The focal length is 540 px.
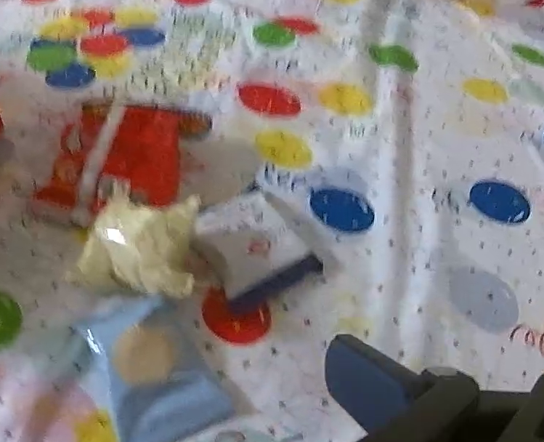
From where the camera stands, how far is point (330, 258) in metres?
0.324

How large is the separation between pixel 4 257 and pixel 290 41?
30.7cm

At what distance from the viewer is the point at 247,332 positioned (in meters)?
0.287

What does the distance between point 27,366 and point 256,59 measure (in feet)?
1.024

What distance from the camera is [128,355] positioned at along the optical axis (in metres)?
0.254

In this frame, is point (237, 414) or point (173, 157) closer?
point (237, 414)

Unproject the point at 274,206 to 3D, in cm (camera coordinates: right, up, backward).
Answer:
(0.1, 0.9, -34.5)

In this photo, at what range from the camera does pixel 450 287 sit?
1.038 ft

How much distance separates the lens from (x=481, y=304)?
0.310 m

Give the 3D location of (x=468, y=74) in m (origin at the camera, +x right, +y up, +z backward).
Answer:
(0.186, 0.131, -0.465)

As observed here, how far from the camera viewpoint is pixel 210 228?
313 mm

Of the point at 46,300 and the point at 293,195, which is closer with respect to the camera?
the point at 46,300

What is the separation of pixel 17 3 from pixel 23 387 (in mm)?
440

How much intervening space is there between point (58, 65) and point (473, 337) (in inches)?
15.37

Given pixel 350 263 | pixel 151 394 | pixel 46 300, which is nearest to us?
pixel 151 394

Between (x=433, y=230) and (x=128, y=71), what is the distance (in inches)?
10.77

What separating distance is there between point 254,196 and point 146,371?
5.11 inches

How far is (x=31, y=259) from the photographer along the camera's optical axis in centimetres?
30.4

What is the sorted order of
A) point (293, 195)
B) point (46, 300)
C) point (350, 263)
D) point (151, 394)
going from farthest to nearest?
point (293, 195) → point (350, 263) → point (46, 300) → point (151, 394)

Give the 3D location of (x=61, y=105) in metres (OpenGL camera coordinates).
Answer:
(-0.164, 0.093, -0.397)

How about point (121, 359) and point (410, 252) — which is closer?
point (121, 359)

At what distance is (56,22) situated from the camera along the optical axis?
482 mm

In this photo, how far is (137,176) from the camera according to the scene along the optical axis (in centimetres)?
32.4
